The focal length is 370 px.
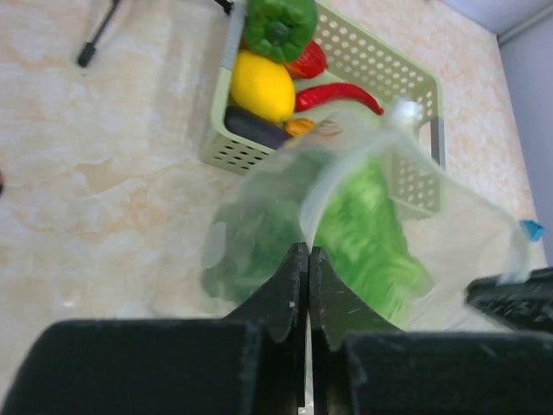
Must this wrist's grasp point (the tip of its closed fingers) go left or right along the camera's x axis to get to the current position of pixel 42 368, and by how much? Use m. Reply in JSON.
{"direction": "left", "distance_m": 0.032}

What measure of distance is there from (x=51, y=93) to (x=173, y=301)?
0.691 ft

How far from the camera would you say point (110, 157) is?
0.35 metres

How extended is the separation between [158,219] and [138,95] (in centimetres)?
12.5

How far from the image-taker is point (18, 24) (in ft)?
1.12

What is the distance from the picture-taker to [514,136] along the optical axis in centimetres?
74.9

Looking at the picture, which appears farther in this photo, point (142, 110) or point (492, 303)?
point (142, 110)

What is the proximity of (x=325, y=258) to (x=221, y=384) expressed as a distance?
9.5 cm

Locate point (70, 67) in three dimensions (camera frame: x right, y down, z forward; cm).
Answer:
(-18.6, -12.8, 35.3)

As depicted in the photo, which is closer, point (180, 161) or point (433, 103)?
point (180, 161)

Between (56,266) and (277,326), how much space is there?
296 mm

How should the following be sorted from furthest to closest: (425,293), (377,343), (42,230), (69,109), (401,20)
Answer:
(401,20)
(69,109)
(42,230)
(425,293)
(377,343)

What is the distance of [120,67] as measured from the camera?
375mm

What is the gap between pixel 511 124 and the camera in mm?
753

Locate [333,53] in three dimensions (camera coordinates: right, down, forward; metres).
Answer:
(0.075, -0.200, 0.479)

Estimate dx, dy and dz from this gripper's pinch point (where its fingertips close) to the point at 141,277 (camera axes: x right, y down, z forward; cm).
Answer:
(-13.0, 4.2, 18.9)

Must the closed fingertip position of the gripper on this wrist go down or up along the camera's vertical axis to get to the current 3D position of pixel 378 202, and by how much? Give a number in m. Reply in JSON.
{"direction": "up", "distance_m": 0.022}

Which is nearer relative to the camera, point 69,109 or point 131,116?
point 69,109

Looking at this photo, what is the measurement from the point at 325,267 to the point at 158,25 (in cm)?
38.8

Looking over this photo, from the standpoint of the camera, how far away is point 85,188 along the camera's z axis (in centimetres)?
33.4

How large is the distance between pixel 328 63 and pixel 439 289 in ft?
1.23

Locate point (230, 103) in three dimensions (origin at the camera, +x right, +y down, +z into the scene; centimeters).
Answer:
(-5.0, -11.4, 41.4)

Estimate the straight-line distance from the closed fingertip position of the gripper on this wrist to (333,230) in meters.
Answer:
0.03

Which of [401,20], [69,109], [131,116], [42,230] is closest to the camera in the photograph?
[42,230]

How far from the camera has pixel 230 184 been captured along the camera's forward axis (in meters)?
0.40

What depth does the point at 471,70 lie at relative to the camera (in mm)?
723

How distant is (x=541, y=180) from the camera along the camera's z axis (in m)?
0.76
